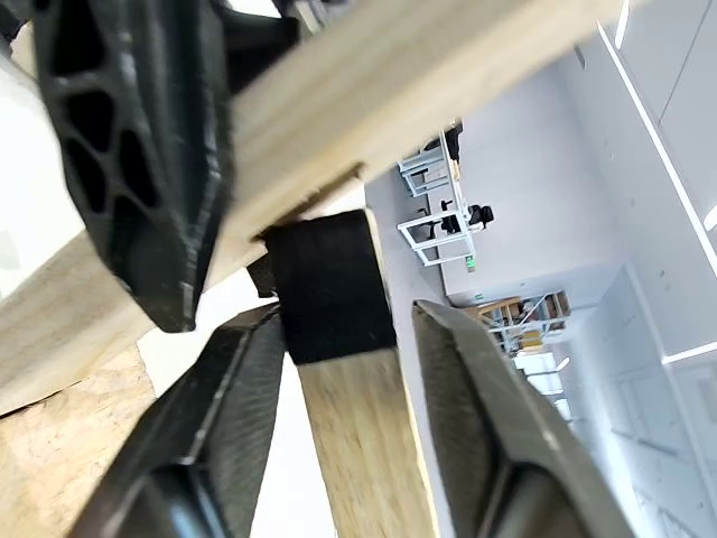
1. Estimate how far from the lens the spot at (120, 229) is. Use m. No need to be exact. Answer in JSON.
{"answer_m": 0.06}
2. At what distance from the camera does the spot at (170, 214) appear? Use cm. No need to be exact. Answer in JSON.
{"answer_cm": 6}
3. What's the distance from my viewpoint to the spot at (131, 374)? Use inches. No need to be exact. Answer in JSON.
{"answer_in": 6}
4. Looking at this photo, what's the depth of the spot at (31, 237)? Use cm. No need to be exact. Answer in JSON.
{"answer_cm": 15}
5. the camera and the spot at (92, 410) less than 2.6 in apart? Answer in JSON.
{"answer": false}
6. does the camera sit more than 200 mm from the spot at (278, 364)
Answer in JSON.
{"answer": false}
